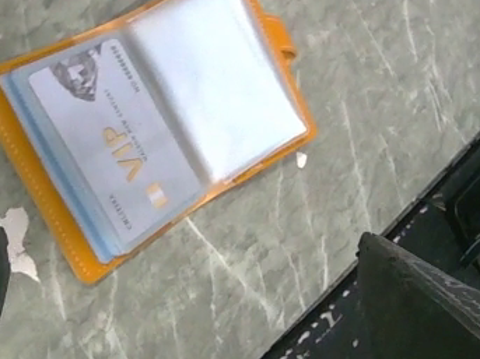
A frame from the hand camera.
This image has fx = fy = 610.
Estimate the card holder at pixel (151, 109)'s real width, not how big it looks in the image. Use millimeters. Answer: 102 millimeters
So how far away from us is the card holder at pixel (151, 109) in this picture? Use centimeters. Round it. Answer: 30 centimeters
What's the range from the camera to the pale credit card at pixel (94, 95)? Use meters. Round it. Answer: 0.28 meters
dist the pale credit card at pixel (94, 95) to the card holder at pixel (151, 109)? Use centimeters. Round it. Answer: 3 centimeters
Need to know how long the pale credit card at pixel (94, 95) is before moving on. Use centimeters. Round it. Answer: 9 centimeters
